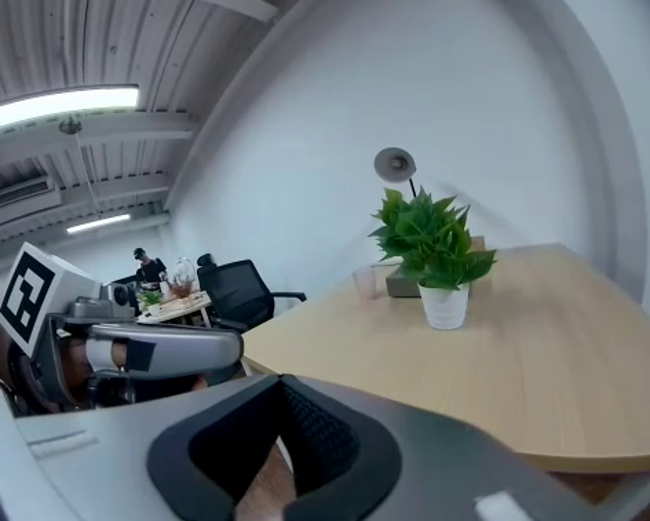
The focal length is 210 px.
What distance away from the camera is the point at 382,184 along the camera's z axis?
3.676ft

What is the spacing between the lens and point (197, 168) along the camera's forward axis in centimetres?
227.9

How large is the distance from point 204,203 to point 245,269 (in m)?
1.531

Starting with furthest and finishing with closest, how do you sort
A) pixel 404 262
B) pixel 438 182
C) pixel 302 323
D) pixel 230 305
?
pixel 230 305 > pixel 438 182 > pixel 302 323 > pixel 404 262

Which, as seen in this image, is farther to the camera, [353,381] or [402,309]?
[402,309]

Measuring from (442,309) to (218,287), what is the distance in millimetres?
1284

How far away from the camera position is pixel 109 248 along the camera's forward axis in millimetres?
2769

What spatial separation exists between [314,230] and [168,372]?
4.640 feet

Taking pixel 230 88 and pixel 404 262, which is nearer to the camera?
pixel 404 262

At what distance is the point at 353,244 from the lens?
1316 mm

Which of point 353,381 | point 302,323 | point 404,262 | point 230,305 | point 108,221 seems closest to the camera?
point 353,381

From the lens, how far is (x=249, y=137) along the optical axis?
1.599 m

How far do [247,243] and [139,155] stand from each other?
7.543 ft

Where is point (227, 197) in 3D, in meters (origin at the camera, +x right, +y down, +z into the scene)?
(-1.005, -0.686, 2.015)

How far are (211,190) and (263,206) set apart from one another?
100.1cm

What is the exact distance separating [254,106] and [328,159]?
0.906 metres

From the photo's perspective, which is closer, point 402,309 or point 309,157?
point 402,309

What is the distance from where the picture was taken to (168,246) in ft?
11.927

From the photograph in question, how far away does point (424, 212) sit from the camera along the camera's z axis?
1.249ft

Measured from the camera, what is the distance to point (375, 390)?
0.287m

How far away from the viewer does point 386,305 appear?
0.599 metres

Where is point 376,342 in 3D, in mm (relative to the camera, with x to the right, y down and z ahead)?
(113, 170, 423)

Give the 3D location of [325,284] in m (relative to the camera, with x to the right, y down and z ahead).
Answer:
(0.007, 0.176, 1.525)
